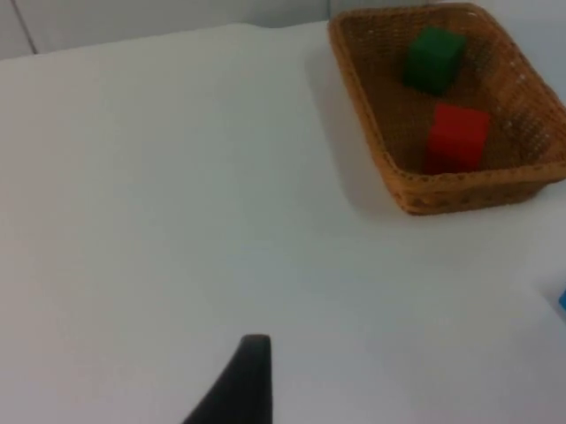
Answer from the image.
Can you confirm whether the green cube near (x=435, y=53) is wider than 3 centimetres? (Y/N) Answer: Y
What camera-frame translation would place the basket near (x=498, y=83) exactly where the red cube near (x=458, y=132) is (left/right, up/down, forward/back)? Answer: left by 7.4 centimetres; down by 7.0 centimetres; back by 10.0 centimetres
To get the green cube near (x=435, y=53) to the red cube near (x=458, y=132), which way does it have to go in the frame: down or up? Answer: down
